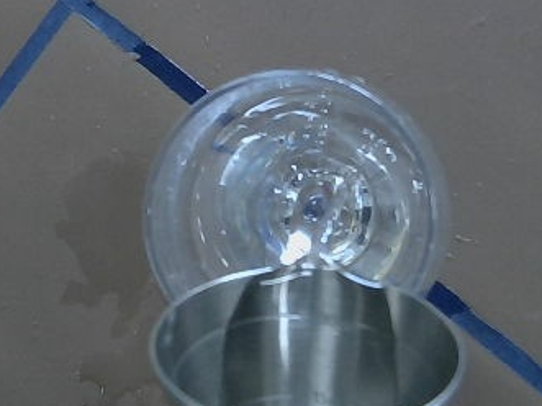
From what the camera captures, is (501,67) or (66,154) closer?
(501,67)

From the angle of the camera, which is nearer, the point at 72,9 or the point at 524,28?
the point at 524,28

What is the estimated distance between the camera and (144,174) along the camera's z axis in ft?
1.21

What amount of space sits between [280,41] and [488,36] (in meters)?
0.10

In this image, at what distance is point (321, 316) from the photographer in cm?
21.2

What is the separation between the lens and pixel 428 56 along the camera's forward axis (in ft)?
1.15

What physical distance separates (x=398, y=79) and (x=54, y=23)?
0.562ft

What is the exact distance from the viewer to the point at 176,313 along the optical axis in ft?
0.65

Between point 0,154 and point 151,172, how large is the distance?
0.262 ft

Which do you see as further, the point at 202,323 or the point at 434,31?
the point at 434,31

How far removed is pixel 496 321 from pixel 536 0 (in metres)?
0.14

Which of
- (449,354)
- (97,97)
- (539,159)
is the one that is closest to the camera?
(449,354)

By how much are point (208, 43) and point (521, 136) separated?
0.495ft

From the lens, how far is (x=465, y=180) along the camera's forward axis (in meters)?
0.35

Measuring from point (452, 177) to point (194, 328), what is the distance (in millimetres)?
185

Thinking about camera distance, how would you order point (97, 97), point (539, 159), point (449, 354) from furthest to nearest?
point (97, 97) > point (539, 159) > point (449, 354)

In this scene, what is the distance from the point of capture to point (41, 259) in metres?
0.38

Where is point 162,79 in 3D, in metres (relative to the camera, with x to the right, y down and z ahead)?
(-0.053, -0.060, 0.367)

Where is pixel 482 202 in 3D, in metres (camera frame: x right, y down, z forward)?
(0.095, 0.000, 0.348)

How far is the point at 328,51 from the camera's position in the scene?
35.7cm

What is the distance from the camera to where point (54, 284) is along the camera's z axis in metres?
0.38

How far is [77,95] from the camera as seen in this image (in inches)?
14.69

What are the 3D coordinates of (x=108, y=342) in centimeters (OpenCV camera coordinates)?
(-7.9, 6.9, 37.2)
